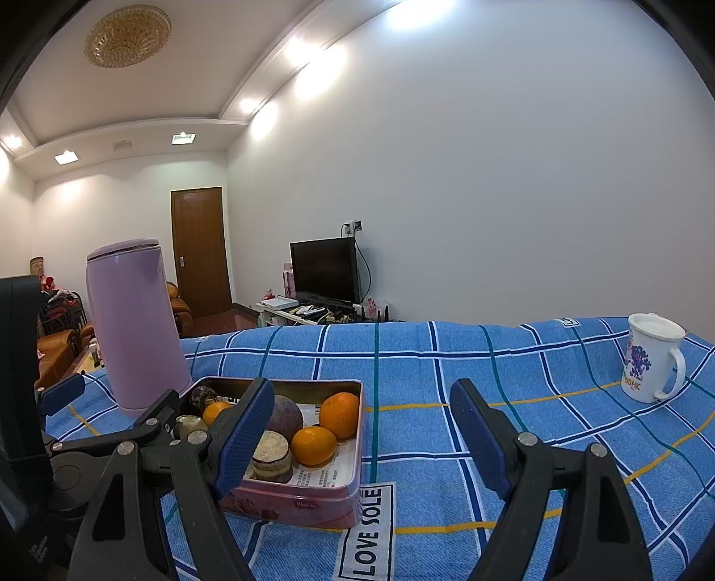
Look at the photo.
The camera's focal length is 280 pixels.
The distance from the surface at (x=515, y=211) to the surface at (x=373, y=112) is 1.17 m.
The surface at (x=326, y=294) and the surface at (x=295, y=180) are 1.18 m apart.
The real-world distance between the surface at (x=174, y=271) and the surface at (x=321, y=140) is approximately 3.06 m.
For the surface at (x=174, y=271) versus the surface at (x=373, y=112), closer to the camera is the surface at (x=373, y=112).
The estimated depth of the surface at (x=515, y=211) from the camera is 1.08 m.
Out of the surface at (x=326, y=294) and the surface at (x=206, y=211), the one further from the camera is the surface at (x=206, y=211).
